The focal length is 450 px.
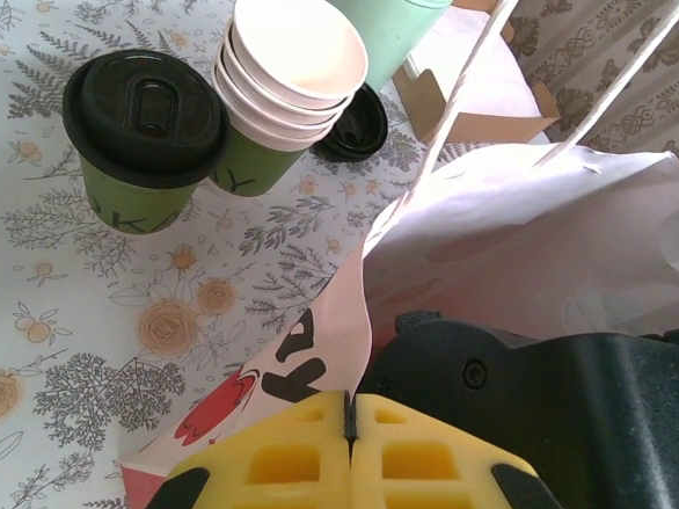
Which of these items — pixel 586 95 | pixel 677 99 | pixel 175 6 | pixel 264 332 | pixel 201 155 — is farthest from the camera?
pixel 586 95

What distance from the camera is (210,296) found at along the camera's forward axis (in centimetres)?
34.5

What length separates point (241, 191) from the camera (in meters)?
0.368

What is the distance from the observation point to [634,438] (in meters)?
0.076

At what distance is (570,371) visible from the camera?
0.080 metres

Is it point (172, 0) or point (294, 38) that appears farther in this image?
point (172, 0)

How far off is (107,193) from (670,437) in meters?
0.278

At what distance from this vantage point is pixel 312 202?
0.424m

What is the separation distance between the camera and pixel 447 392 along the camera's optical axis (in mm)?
98

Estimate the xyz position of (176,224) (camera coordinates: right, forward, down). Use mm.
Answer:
(-128, 355, -24)

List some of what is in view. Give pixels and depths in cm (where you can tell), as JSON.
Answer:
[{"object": "takeout coffee", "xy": [143, 135], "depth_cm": 24.0}, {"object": "white paper bag", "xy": [546, 239]}]

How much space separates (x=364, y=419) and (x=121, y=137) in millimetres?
208

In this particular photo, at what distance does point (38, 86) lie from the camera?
346 mm

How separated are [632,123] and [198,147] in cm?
65.0

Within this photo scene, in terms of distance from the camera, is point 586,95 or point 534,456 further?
point 586,95

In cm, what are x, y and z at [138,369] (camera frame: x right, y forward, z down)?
(-13.5, 30.3, 7.7)

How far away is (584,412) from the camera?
0.252 feet

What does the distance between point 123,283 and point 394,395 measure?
10.56 inches
